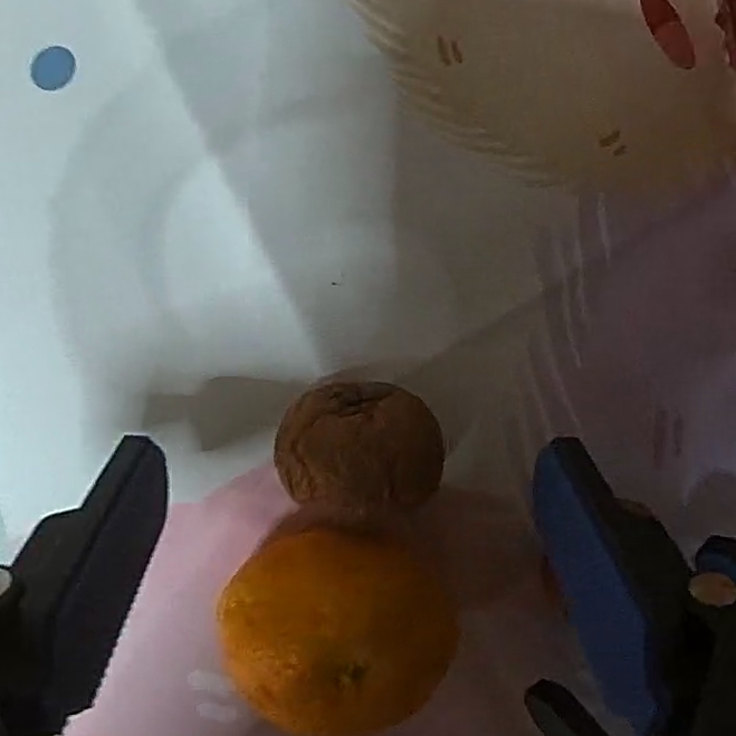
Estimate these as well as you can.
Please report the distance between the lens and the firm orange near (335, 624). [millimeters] About 112 millimeters.
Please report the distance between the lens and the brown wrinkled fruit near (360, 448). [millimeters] About 123 millimeters.
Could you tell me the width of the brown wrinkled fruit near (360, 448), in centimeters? Somewhere near 3.3 centimeters.
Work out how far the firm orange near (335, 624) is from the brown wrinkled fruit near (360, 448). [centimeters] Looks like 3.3 centimeters.
